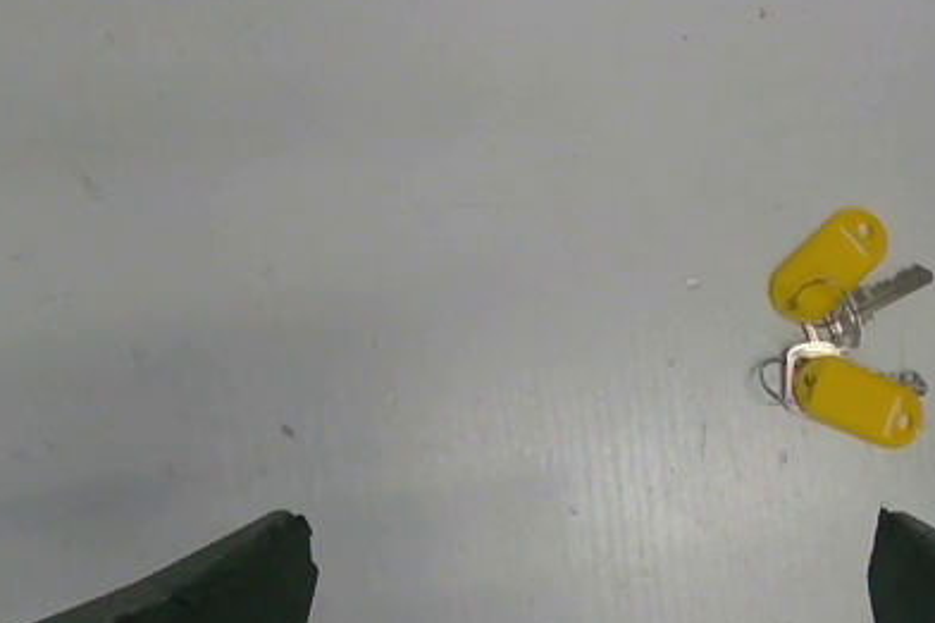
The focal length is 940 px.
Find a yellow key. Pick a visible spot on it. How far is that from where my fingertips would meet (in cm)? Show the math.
Where the fingertips would meet: at (593, 528), depth: about 14.9 cm
Yellow key: at (838, 256), depth: about 31.6 cm
Ahead = object depth - fingertip depth = 31.6 - 14.9 = 16.7 cm
Right of the fingertips: about 8.3 cm
Down from the fingertips: about -7.1 cm
Distance = sqrt(ahead^2 + right^2 + down^2) = sqrt(16.7^2 + 8.3^2 + (-7.1)^2) = 20.0 cm
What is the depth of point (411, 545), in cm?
28.3
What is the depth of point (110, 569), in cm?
26.5
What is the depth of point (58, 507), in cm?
26.3
